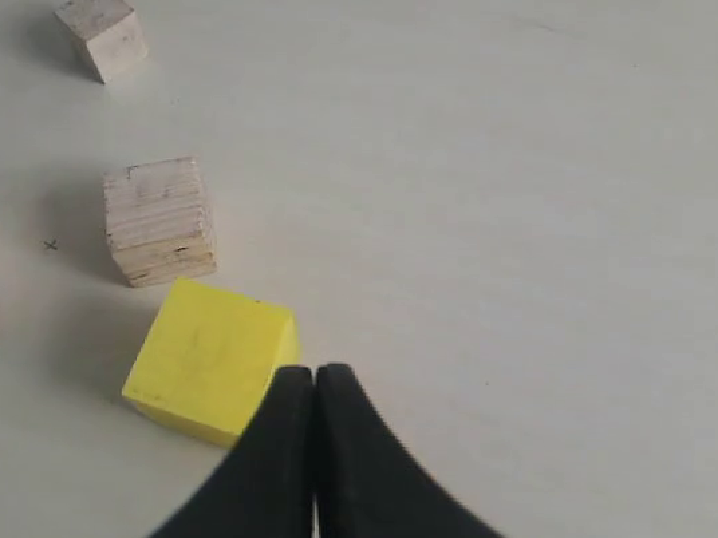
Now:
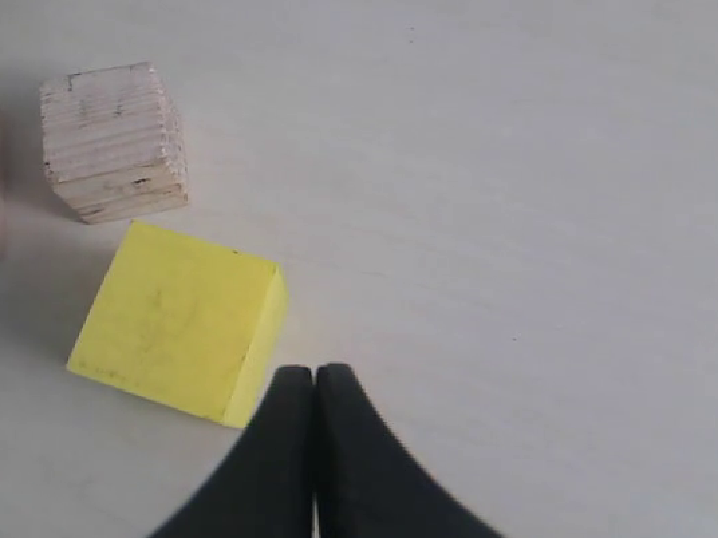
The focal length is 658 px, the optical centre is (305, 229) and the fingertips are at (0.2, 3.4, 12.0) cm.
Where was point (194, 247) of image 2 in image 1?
[225, 296]
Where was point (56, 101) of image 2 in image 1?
[117, 186]
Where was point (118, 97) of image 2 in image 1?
[166, 183]
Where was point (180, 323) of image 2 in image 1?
[213, 357]
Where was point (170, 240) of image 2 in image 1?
[206, 291]
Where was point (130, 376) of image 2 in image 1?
[173, 400]
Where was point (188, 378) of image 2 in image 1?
[219, 400]
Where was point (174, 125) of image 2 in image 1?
[207, 207]
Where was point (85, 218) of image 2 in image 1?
[132, 282]
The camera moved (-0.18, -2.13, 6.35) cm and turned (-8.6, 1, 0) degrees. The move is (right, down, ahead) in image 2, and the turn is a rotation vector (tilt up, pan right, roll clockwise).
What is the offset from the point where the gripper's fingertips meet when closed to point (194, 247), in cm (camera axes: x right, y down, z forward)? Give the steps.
Same point in image 1: (225, 296)
Lens distortion: small
Corrected for the turn = (225, 296) rotated by (8.6, -1, 0) degrees = (214, 197)
Disparity in y = 197 - 247 = -50 px
Pixels from centre = 197 - 229 = -32 px
Depth = (focal length * move down - pixels from centre * move ahead) / disparity = (658 * (-2.13) - (-32) * 6.35) / (-50) = (-1401.54 - (-203.2)) / (-50) = -1198.34 / (-50) = 24.0 cm
Right of the camera = (x - centre x) * depth / focal length = (194 - 305) * 24.0 / 658 = -4.0 cm
Down from the camera = (y - centre y) * depth / focal length = (247 - 229) * 24.0 / 658 = 0.7 cm
From the fingertips = (right, down, depth) - fingertips = (-4.0, 0.7, 24.0) - (0.2, 3.4, 12.0) = (-4.2, -2.7, 12.0) cm
Between the fingers? no
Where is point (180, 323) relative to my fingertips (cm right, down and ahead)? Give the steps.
Same point in image 1: (213, 357)
Lens distortion: small
Corrected for the turn = (213, 357) rotated by (8.6, -1, 0) degrees = (203, 257)
Disparity in y = 257 - 323 = -66 px
Pixels from centre = 257 - 229 = 28 px
Depth = (focal length * move down - pixels from centre * move ahead) / disparity = (658 * (-2.13) - 28 * 6.35) / (-66) = (-1401.54 - 177.8) / (-66) = -1579.34 / (-66) = 23.9 cm
Right of the camera = (x - centre x) * depth / focal length = (180 - 305) * 23.9 / 658 = -4.5 cm
Down from the camera = (y - centre y) * depth / focal length = (323 - 229) * 23.9 / 658 = 3.4 cm
From the fingertips = (right, down, depth) - fingertips = (-4.5, 3.4, 23.9) - (0.2, 3.4, 12.0) = (-4.7, 0.0, 11.9) cm
Between the fingers? no
